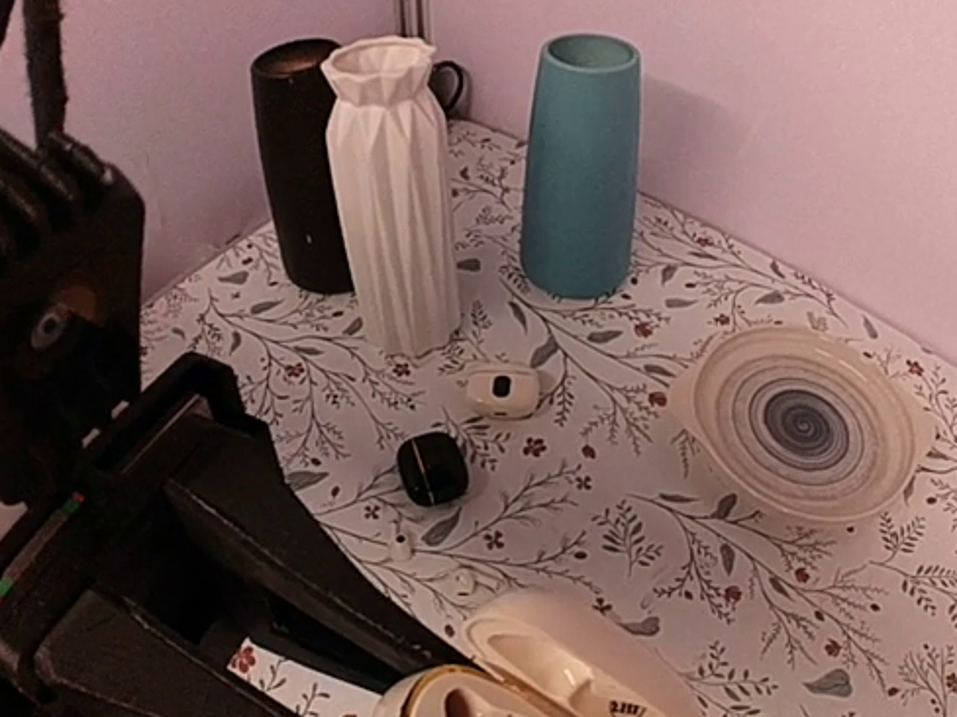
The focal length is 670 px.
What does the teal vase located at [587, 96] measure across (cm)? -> 8.2
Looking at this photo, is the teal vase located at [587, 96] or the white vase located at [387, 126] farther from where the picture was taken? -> teal vase
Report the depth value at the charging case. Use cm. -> 11.7
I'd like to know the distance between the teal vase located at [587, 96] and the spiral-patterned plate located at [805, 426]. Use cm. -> 29.1
